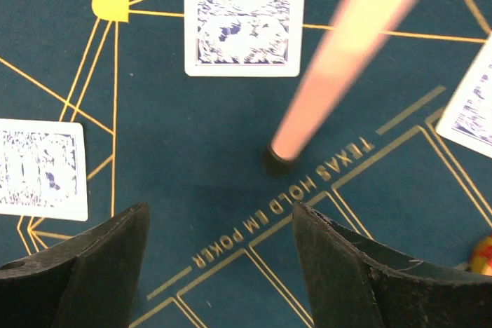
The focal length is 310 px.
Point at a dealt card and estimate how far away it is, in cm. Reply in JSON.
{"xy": [22, 158], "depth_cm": 19.7}
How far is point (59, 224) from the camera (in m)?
0.206
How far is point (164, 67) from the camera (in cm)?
17.7
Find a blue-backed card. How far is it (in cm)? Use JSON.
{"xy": [474, 125], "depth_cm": 16.6}
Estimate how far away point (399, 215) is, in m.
0.181
